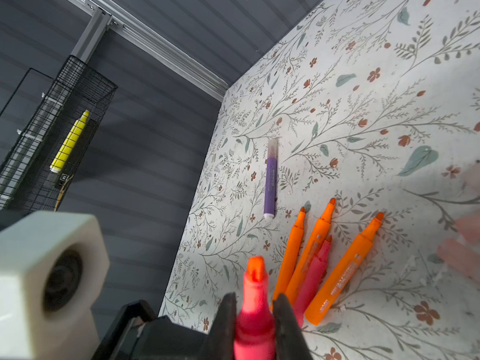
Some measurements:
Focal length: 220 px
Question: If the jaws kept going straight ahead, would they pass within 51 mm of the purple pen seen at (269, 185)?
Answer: No.

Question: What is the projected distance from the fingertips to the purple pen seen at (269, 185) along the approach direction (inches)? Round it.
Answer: 10 in from the fingertips.

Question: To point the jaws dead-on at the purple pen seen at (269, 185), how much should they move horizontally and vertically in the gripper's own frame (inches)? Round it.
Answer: It's 1 in right and 3 in down in the gripper's frame.

